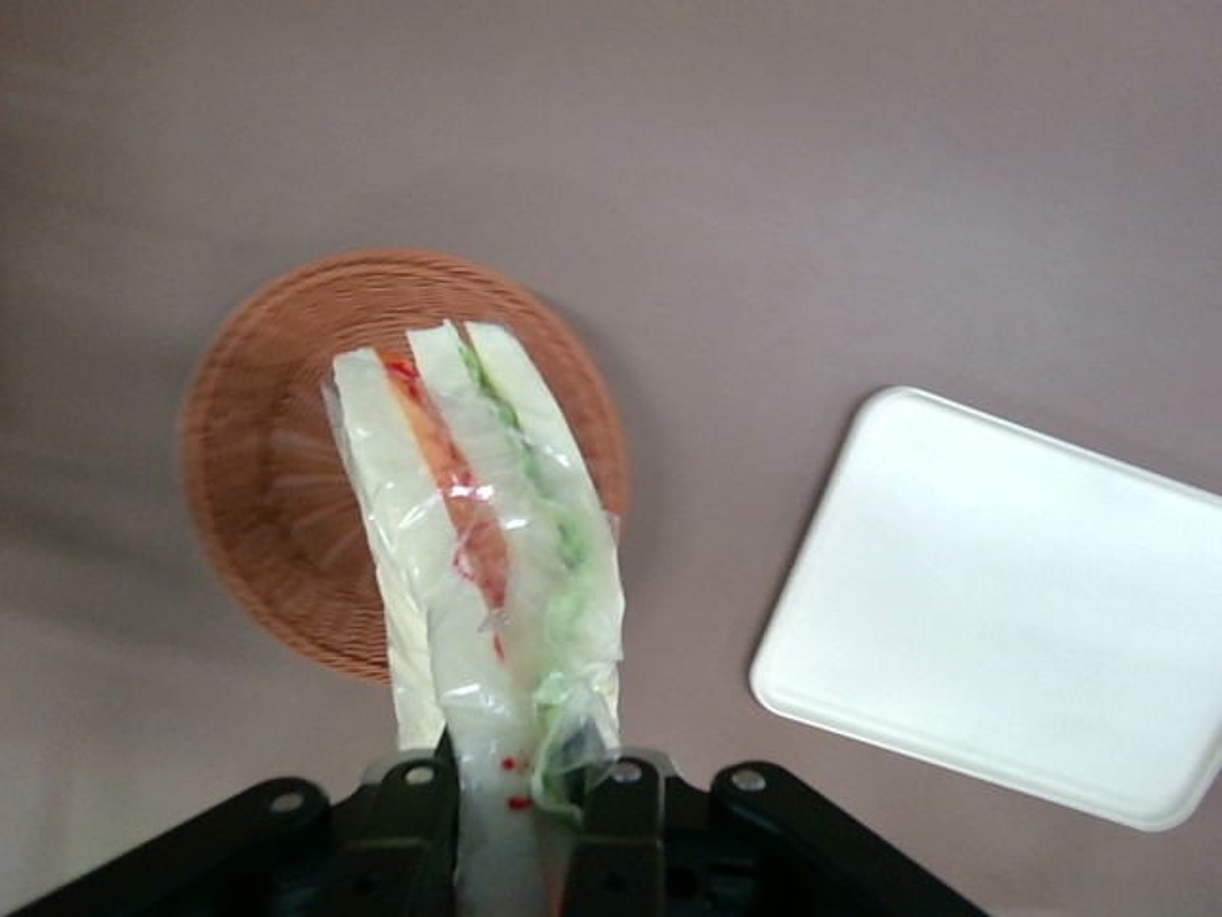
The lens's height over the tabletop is 52.5 cm.
